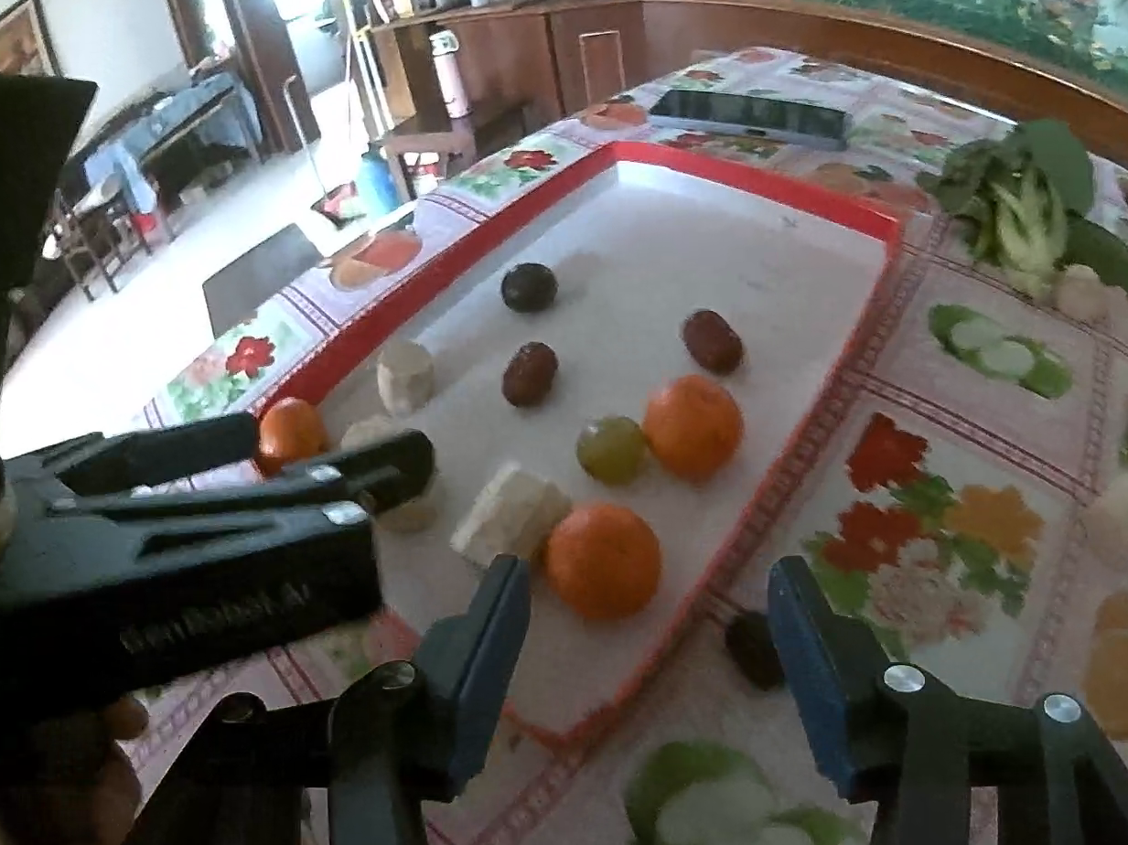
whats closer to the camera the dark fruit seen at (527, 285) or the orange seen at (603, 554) the orange
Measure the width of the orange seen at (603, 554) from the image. 3.6 cm
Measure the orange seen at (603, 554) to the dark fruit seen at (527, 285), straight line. 15.6 cm
